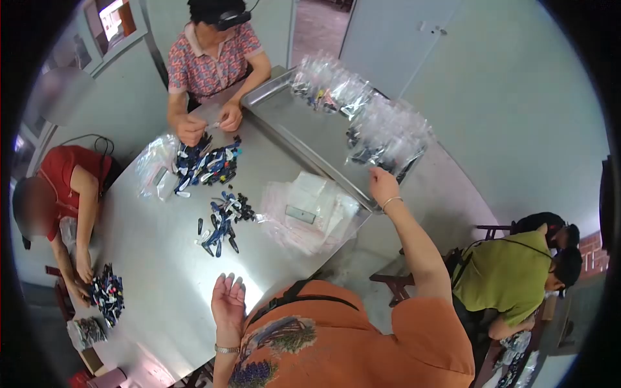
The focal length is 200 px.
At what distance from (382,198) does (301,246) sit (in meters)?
0.232

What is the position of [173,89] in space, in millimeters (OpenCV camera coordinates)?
(-517, -422, 502)

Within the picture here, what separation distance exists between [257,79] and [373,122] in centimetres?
43.5

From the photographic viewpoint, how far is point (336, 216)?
510mm

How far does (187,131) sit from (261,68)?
383mm

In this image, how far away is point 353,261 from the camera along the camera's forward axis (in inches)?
50.07

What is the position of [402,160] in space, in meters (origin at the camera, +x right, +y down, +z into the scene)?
(0.283, -0.141, 0.581)

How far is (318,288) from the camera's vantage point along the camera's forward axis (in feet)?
1.395

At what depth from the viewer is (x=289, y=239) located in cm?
49.6

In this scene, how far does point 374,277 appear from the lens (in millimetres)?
1221

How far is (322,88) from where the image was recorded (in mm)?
610

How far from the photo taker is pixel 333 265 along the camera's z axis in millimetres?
1233

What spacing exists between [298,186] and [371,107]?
1.224 feet

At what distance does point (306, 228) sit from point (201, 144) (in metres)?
0.426

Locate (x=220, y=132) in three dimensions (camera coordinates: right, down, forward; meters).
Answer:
(-0.314, -0.242, 0.584)

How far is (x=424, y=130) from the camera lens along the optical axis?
57.8 centimetres

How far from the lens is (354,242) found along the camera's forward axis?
1.333 m
